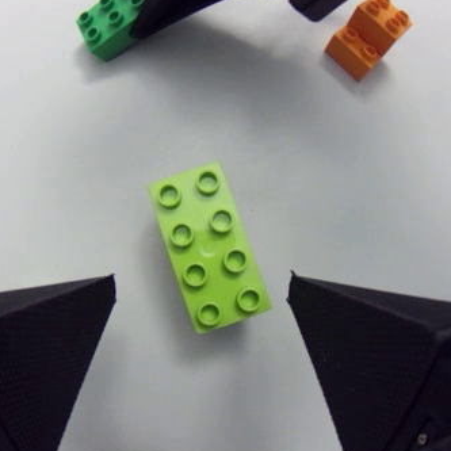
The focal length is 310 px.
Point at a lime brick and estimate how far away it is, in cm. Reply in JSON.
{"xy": [207, 248], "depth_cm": 11.7}
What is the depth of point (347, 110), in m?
0.167
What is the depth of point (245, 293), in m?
0.114
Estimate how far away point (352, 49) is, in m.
0.153
